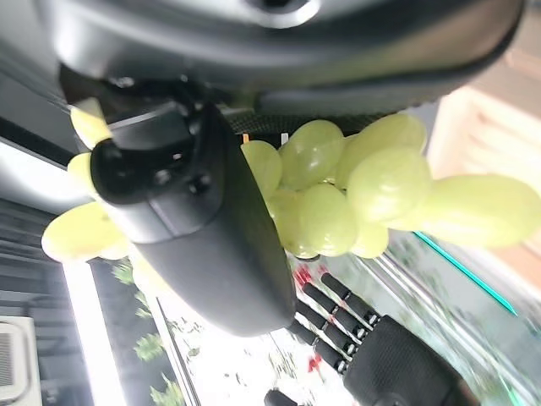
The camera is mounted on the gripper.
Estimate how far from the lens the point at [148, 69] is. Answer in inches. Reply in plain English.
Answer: 1.8 in, roughly.
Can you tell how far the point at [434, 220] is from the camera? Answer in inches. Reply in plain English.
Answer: Depth: 2.8 in.
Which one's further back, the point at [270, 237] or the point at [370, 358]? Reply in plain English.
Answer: The point at [370, 358] is more distant.
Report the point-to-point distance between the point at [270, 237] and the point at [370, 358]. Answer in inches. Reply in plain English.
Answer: 10.3 in
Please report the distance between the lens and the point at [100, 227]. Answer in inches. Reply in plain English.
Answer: About 3.7 in from the camera.
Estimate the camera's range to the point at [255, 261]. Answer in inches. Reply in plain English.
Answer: I'd estimate 2.7 in.
